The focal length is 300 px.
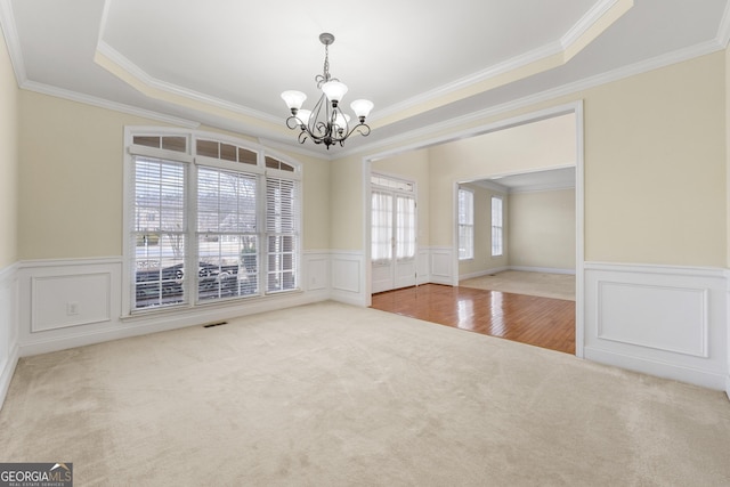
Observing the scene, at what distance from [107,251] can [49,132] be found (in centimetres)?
133

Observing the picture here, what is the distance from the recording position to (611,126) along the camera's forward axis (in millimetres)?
2881

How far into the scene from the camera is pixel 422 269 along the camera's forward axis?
25.1 feet

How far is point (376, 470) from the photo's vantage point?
5.11ft

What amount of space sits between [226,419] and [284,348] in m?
1.27

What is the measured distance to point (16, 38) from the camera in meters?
2.38

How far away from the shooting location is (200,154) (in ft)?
13.8

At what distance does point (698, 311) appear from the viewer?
2.49 meters

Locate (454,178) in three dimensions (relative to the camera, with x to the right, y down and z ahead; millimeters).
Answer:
(2172, -1577, 7383)

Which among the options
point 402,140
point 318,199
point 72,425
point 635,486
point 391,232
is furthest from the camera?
point 391,232

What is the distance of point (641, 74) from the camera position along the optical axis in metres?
2.73

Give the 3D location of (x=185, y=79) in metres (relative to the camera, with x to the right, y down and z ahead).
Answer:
(-2.02, -1.85, 3.43)

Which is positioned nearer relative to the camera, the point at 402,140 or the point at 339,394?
the point at 339,394

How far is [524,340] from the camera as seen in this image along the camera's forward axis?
3496 mm

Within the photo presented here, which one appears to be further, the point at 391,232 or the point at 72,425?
the point at 391,232

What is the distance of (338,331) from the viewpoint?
3.85m

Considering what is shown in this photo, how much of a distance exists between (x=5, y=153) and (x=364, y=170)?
13.4ft

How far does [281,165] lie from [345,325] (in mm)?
2876

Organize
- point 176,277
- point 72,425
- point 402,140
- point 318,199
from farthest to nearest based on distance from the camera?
point 318,199 > point 402,140 > point 176,277 > point 72,425

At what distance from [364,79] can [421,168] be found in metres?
4.38

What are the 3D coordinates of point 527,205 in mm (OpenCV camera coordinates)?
(5369, -1243, 10055)

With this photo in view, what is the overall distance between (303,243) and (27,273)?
3296 millimetres

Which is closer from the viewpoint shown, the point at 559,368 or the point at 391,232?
the point at 559,368
